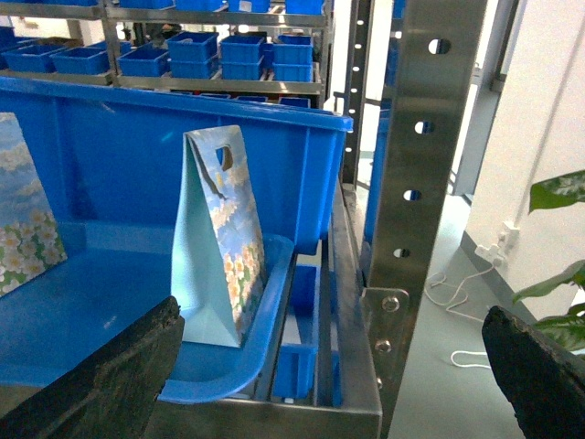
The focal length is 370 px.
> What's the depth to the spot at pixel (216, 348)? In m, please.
0.268 metres from the camera.
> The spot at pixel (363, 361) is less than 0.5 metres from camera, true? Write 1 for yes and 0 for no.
1
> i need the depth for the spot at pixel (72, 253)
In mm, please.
Somewhere near 412 millimetres.
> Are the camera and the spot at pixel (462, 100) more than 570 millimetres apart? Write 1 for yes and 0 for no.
0
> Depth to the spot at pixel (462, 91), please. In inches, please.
Around 9.4 inches.
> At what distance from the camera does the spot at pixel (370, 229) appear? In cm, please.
Approximately 31.0 centimetres.
